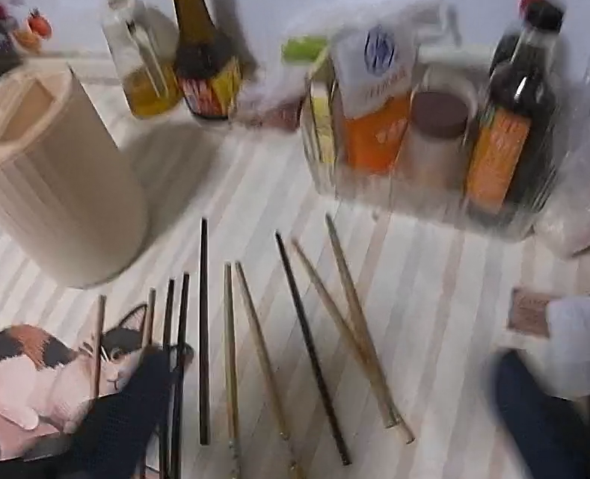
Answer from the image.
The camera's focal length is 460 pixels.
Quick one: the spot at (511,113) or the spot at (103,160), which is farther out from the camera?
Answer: the spot at (103,160)
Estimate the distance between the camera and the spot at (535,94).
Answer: 336 mm
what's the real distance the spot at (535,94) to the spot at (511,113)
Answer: 28 mm
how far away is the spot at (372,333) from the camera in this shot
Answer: 426 mm
